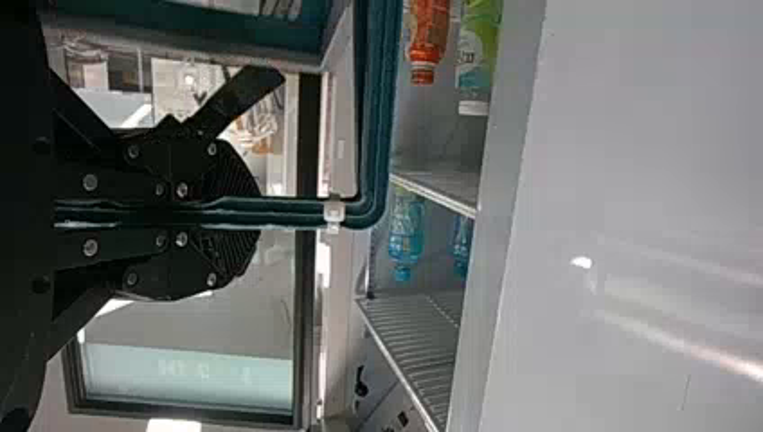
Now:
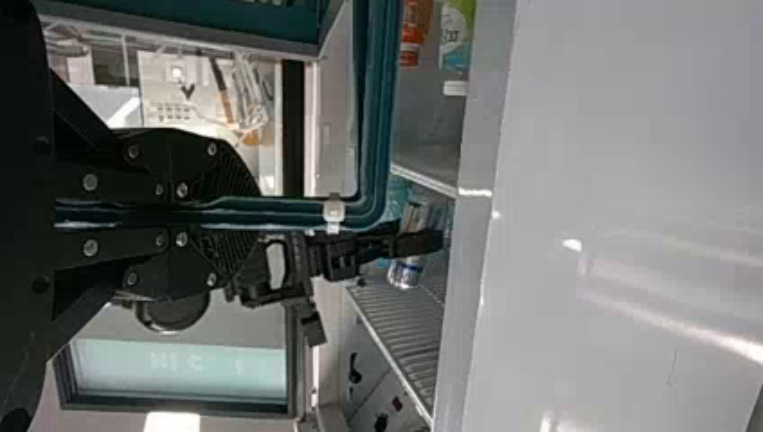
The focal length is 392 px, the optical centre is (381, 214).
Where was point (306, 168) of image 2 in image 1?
[319, 180]
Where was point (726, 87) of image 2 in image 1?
[739, 115]
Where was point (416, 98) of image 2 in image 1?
[429, 114]
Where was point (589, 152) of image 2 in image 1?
[605, 176]
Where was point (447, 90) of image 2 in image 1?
[461, 110]
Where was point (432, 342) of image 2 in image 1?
[443, 358]
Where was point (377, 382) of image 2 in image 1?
[383, 396]
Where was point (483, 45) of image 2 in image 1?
[504, 72]
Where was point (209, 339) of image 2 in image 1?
[216, 347]
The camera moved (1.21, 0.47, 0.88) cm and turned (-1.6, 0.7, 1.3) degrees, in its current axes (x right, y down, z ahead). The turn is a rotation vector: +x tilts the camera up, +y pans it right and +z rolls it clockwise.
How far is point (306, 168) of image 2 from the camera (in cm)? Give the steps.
Same point in image 1: (319, 180)
Lens distortion: small
With the camera's turn undone = (319, 180) rotated by (1.6, -0.7, -1.3) degrees = (313, 170)
Shift in x = 313 − 306 = 7 px, too small to triangulate
Depth by eye ≈ 76.8 cm
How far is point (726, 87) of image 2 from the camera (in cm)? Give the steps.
Same point in image 1: (739, 115)
Lens distortion: small
With the camera's turn undone = (739, 115) rotated by (1.6, -0.7, -1.3) degrees = (731, 96)
Shift in y = 96 − 87 = 9 px, too small to triangulate
Depth by eye ≈ 30.5 cm
